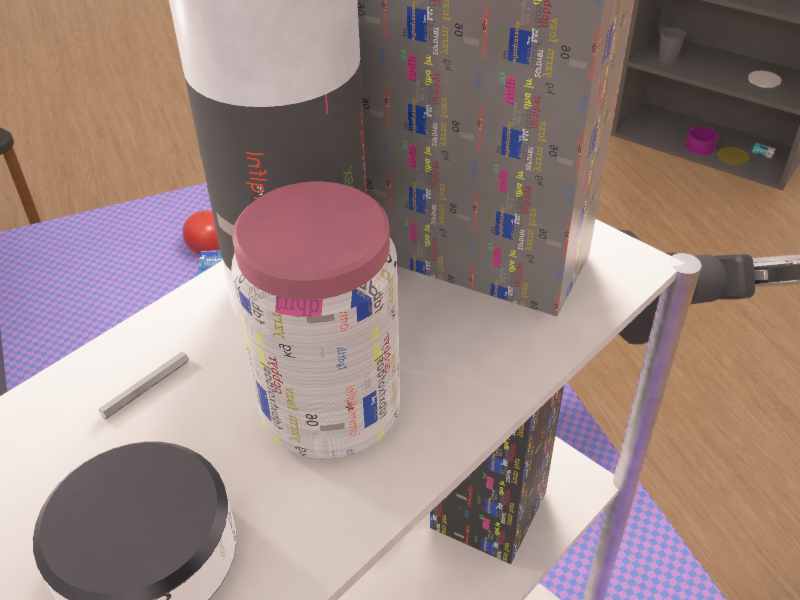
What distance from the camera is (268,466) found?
448 mm

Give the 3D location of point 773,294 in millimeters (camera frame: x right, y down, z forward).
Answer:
(995, -15, 2337)

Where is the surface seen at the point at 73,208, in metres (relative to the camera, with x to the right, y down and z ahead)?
(-0.991, -0.278, 2.663)

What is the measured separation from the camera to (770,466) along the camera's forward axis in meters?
1.935

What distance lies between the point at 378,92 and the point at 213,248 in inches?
33.53

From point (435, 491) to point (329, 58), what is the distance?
0.215m

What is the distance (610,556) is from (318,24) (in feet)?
1.870

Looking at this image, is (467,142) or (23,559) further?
(467,142)

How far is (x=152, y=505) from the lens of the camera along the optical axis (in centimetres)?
39.1

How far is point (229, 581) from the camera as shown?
1.318 ft

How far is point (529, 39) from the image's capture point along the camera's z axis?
41.7cm

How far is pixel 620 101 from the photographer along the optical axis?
281.3 centimetres

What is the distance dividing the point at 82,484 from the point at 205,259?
84.4 cm

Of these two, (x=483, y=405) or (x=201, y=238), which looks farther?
(x=201, y=238)

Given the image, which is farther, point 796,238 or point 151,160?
point 151,160

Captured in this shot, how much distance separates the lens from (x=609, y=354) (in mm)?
2188

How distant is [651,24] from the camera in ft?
9.085

